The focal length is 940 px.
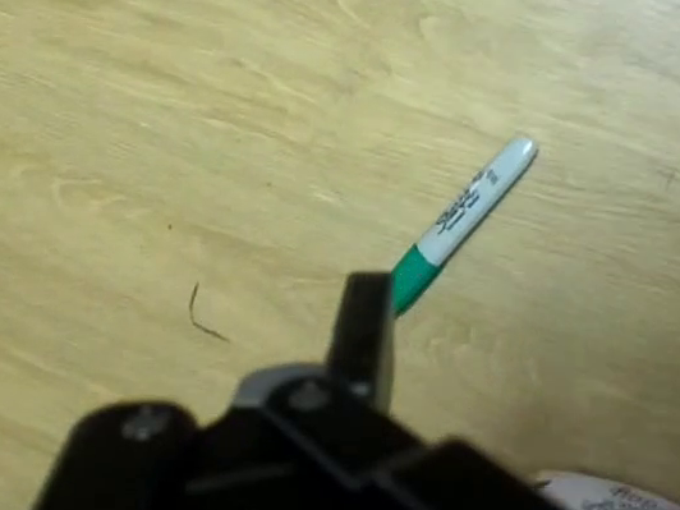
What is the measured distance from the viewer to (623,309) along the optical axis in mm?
492

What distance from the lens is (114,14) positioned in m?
0.553

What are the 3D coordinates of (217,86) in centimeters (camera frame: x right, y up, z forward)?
(-6.8, 9.6, 53.9)

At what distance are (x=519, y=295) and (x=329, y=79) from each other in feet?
0.519

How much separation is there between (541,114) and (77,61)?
0.275 metres

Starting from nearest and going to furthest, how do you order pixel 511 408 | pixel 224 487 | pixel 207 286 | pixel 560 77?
1. pixel 224 487
2. pixel 560 77
3. pixel 511 408
4. pixel 207 286

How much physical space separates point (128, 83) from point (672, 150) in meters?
0.311

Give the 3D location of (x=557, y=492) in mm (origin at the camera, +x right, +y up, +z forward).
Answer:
(124, -135, 525)

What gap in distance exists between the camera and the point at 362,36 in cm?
50.5

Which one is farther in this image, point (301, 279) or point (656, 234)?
point (301, 279)

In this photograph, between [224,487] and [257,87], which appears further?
[257,87]

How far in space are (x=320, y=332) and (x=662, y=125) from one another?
22.7 centimetres

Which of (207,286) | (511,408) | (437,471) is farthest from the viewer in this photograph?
(207,286)

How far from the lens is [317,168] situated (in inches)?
20.80

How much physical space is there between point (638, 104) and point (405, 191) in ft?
0.437

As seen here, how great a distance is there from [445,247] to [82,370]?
25.6 centimetres

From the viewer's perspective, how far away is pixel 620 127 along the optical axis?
471 mm

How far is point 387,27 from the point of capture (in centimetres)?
49.9

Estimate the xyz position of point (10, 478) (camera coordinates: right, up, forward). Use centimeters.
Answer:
(-21.6, -14.8, 65.9)

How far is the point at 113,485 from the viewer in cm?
10.2

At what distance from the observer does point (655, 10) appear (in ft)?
1.487

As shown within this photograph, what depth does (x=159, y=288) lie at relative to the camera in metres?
0.581

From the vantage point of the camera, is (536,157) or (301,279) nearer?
(536,157)
